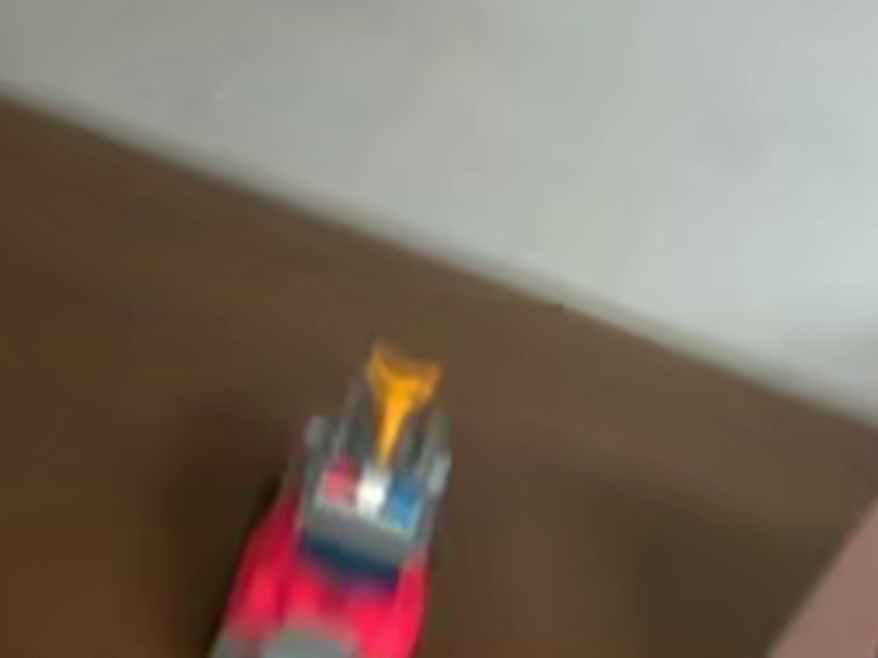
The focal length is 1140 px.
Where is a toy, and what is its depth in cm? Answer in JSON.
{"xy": [327, 593], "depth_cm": 33.2}
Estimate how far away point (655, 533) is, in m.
0.48
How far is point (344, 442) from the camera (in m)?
0.35
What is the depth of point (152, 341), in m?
0.49
